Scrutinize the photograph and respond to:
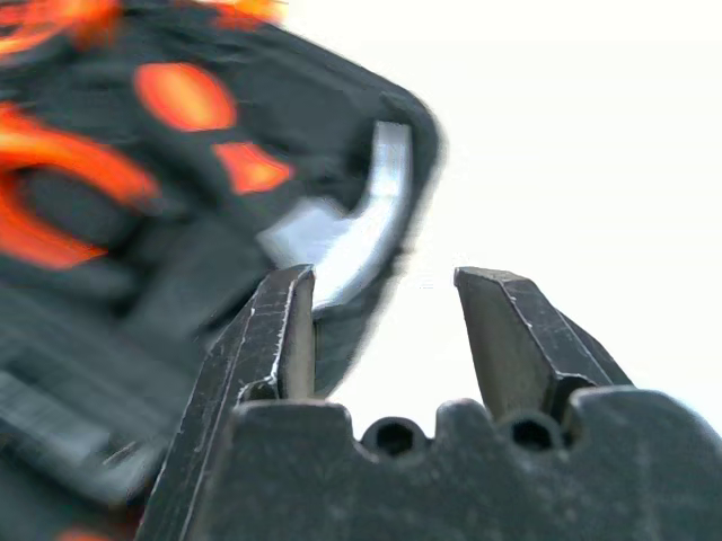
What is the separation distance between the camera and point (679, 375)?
181 mm

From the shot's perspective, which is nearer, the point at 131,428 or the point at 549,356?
the point at 549,356

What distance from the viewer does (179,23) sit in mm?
191

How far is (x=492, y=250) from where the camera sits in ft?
0.637

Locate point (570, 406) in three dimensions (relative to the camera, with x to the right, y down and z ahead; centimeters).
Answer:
(2.9, 1.9, 6.0)

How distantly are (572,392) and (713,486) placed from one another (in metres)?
0.018

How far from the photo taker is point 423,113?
206 mm

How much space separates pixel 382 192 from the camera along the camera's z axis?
7.26 inches

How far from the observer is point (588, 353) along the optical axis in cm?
6.6

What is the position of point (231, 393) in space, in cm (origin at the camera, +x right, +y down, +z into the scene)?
(-1.7, 1.7, 6.2)

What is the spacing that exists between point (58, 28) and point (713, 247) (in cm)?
29.6

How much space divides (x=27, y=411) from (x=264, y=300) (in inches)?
4.67

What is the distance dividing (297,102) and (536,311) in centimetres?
15.2

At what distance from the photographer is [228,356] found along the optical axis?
6.7 centimetres

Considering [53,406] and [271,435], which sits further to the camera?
[53,406]

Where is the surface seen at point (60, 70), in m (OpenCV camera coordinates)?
(-0.118, -0.080, 0.176)

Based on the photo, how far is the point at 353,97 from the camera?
19.6 cm

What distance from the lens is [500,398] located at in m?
0.080

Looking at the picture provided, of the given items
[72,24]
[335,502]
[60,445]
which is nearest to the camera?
[335,502]

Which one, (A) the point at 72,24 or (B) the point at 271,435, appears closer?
(B) the point at 271,435

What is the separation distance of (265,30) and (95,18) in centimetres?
6.9

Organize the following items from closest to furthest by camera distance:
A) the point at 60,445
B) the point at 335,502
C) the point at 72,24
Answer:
the point at 335,502, the point at 60,445, the point at 72,24
